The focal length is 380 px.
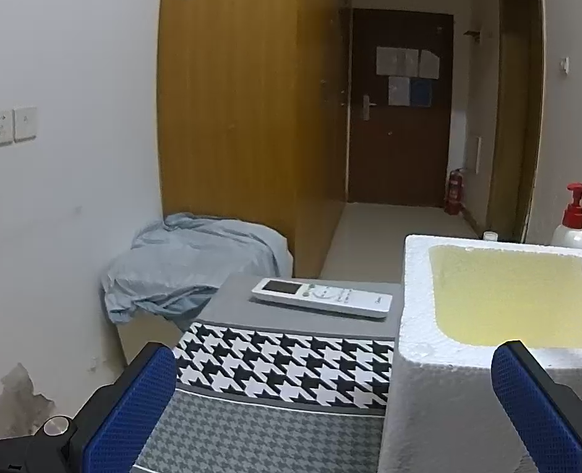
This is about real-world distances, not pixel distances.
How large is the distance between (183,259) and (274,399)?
0.990 meters

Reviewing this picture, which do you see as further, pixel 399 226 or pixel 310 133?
pixel 399 226

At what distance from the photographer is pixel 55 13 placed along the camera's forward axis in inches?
31.94

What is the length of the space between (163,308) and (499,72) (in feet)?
8.934

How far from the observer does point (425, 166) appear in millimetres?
3736

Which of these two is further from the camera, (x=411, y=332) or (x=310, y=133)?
(x=310, y=133)

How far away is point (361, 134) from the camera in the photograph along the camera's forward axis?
3.778 meters

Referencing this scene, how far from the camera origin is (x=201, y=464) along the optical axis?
269 millimetres

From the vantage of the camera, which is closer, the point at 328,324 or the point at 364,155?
the point at 328,324

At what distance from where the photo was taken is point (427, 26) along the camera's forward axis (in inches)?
128.30

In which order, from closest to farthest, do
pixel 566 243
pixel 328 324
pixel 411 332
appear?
pixel 411 332 < pixel 566 243 < pixel 328 324

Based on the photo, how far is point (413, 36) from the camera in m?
3.332

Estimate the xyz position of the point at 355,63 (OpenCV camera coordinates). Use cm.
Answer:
(62.9, -176.1, 355.9)

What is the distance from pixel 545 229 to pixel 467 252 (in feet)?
6.173

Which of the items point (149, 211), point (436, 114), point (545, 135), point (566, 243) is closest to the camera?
point (566, 243)

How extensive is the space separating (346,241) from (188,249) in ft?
5.750

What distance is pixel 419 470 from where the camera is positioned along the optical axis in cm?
16.7

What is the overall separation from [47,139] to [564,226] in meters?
1.196

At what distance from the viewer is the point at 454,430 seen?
0.153 meters

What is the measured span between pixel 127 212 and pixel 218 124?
0.487m

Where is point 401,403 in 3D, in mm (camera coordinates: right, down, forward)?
(49, 77, 158)

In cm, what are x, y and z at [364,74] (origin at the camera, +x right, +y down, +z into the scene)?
(72.0, -164.6, 357.8)

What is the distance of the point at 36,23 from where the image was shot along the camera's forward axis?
756 mm
